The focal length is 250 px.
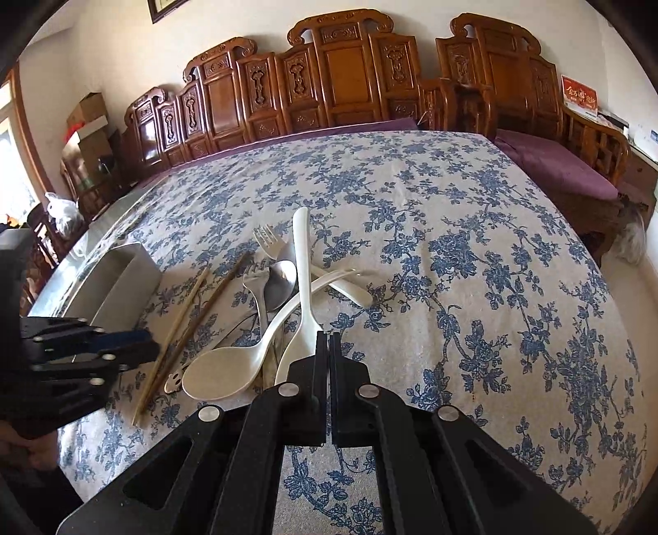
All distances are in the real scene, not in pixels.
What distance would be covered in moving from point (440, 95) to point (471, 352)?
0.786 metres

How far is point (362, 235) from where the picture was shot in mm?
267

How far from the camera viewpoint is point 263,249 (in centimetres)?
27.8

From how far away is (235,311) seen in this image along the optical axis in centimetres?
22.3

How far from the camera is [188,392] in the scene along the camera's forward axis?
0.464ft

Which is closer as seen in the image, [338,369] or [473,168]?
[338,369]

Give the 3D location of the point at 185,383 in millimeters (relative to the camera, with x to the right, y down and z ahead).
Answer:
(-101, 75, 148)

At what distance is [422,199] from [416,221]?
1.98 inches

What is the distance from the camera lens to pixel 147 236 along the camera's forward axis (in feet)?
1.294

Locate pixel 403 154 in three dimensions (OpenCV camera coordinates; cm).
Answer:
(13.9, -22.4, 41.0)

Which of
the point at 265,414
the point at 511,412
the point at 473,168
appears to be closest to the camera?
the point at 265,414

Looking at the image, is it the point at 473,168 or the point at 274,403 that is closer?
the point at 274,403

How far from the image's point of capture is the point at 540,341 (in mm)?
142

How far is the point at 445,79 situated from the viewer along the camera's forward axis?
482 mm

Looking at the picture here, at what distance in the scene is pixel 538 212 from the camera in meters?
0.243

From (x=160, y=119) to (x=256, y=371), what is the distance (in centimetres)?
187.8

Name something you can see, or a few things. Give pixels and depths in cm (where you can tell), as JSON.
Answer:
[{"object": "white spoon", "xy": [301, 288]}, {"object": "blue floral cloth", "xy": [473, 268], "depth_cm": 20.6}, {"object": "purple cushioned bench", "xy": [555, 169]}]

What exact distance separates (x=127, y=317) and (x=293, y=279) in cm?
20.7
